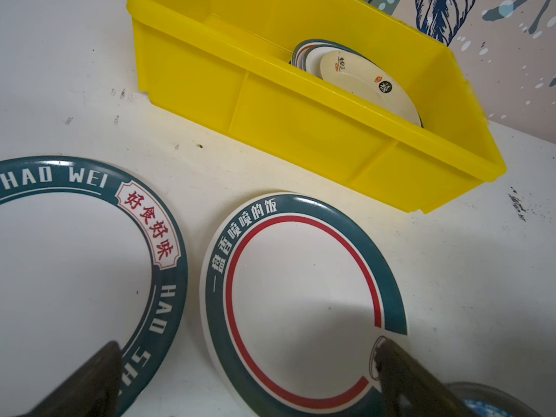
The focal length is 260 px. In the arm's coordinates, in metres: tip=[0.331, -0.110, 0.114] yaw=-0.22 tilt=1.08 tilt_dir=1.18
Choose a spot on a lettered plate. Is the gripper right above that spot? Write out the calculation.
Lettered plate: at (300, 296)
Where the gripper would land: (199, 372)
Offset right in the image ≈ 0.079 m
Offset up in the image ≈ 0.054 m
Image right, in the arm's axes = (cos(yaw), sin(yaw)) = (cos(-0.22), sin(-0.22)) = (0.976, -0.218)
Image up, in the arm's axes = (-sin(yaw), cos(yaw)) = (0.218, 0.976)
Move = offset right × image right + offset up × image up = 0.079 × (0.976, -0.218) + 0.054 × (0.218, 0.976) = (0.089, 0.035) m
New position = tip + move = (0.331, -0.110) + (0.089, 0.035) = (0.420, -0.075) m
Length of the move = √(0.089² + 0.035²) = 0.096 m
Lined up (within 0.02 m)? 0.096 ≥ 0.02, so no
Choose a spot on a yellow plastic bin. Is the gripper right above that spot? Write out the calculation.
Yellow plastic bin: at (430, 164)
Where the gripper would land: (199, 372)
Offset right in the image ≈ 0.195 m
Offset up in the image ≈ 0.159 m
Image right, in the arm's axes = (cos(yaw), sin(yaw)) = (cos(-0.22), sin(-0.22)) = (0.976, -0.218)
Image up, in the arm's axes = (-sin(yaw), cos(yaw)) = (0.218, 0.976)
Move = offset right × image right + offset up × image up = 0.195 × (0.976, -0.218) + 0.159 × (0.218, 0.976) = (0.225, 0.113) m
New position = tip + move = (0.331, -0.110) + (0.225, 0.113) = (0.556, 0.003) m
Length of the move = √(0.225² + 0.113²) = 0.252 m
Lined up (within 0.02 m)? 0.252 ≥ 0.02, so no
